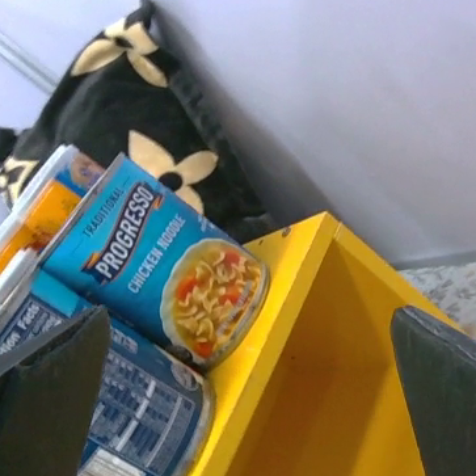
[request] If you stood where the camera is, facing the same way, which way, right or left, would you turn your head to look straight at the lid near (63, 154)?
1) left
2) right
[reply] 1)
[request] Which side should I shove the lid from, left or right, so it slides out of the frame across the more distant side edge?
1) left
2) right
[reply] 1)
